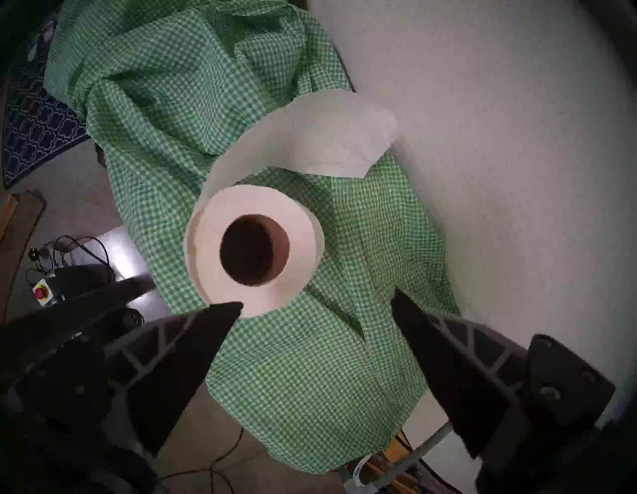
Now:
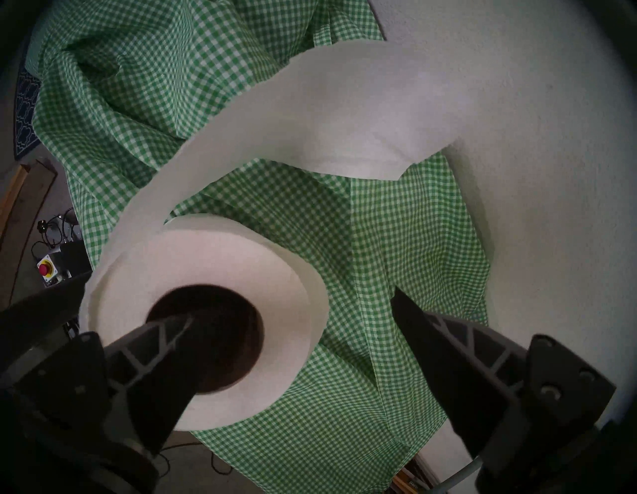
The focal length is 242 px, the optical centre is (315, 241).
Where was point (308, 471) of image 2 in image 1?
[316, 430]
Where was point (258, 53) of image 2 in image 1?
[266, 96]
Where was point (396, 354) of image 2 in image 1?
[378, 313]
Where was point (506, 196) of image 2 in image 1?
[446, 186]
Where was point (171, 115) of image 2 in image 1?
[200, 137]
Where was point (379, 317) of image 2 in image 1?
[360, 278]
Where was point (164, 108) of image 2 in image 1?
[195, 132]
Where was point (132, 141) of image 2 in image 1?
[179, 153]
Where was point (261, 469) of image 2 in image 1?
[275, 428]
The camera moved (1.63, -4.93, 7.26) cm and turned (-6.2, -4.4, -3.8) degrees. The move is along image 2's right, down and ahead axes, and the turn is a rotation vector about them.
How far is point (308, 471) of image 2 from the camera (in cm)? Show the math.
In image 1: (316, 430)
Lens distortion: too large to triangulate
Depth ≈ 23.0 cm
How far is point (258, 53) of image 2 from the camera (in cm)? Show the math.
In image 1: (266, 96)
Lens distortion: too large to triangulate
Depth ≈ 14.1 cm
